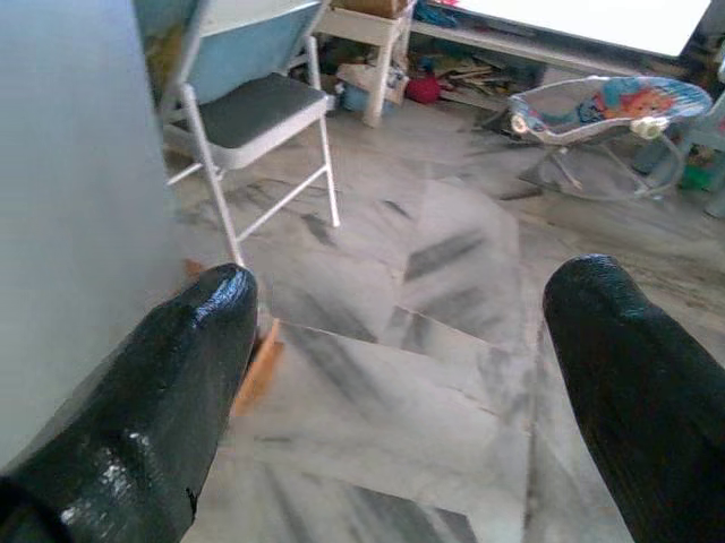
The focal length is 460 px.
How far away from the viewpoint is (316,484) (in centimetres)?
81.9

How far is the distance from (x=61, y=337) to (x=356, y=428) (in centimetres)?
55.8

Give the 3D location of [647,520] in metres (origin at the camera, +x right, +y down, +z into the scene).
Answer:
(0.043, 0.038, 0.068)

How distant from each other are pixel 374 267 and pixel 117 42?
83.5 centimetres

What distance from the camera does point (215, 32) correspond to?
2.381 ft

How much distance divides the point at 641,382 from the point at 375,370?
95.7 cm

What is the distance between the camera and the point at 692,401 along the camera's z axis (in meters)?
0.061

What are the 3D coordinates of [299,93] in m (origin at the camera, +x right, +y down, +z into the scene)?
(-0.141, -0.400, 1.059)

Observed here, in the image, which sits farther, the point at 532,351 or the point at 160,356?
the point at 532,351

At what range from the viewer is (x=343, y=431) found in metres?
0.892

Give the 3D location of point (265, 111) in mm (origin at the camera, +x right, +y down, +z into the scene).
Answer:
(-200, -326, 965)

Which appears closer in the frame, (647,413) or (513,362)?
(647,413)

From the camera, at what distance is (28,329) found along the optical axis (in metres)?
0.462

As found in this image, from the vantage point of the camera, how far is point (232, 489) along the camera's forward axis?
31.33 inches

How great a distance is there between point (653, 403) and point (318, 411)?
35.40 inches

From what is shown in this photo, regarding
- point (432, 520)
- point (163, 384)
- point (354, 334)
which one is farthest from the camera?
point (354, 334)

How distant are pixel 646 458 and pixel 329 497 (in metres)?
0.835

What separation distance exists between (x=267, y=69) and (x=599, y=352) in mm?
1118

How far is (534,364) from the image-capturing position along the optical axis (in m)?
1.078

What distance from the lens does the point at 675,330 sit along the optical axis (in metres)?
0.072

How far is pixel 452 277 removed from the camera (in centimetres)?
126.4

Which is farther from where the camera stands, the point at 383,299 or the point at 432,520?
the point at 383,299

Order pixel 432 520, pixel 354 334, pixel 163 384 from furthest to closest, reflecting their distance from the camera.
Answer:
pixel 354 334 → pixel 432 520 → pixel 163 384
